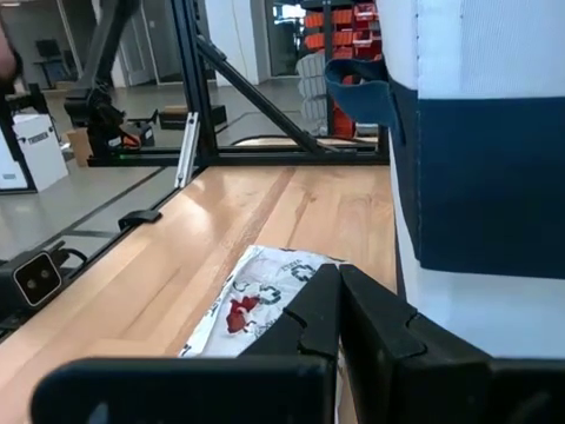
Seen from the camera, the surface at x=198, y=91 lies at a depth of 693mm.
Of the surface at x=444, y=90 and the surface at x=198, y=283, nearest the camera position is the surface at x=444, y=90.
In the comparison between the surface at x=518, y=139 and the surface at x=343, y=225, the closer to the camera is the surface at x=518, y=139.
Of the surface at x=484, y=83 and the surface at x=426, y=214, the camera is closer to the surface at x=484, y=83.
